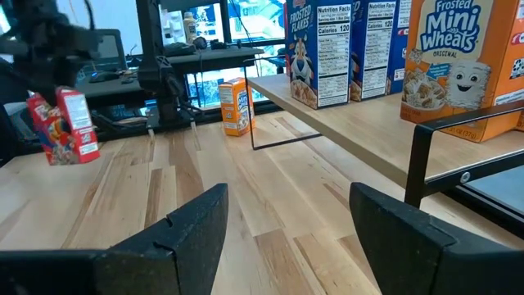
(1) How far should the end effector advance along its axis to be level with the blue box @ <319, 17> (centimeters)? Roughly is fine. Return JSON.
Solution: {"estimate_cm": 18}
(2) left or right to line up w/ the blue box @ <319, 17>? Return JSON.
Solution: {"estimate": "right"}
(3) Using the camera on my hand, how far up or down is the blue box @ <319, 17> from where I point (centimeters)? Roughly is fine. Return JSON. Count up as positive.
Solution: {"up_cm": 8}
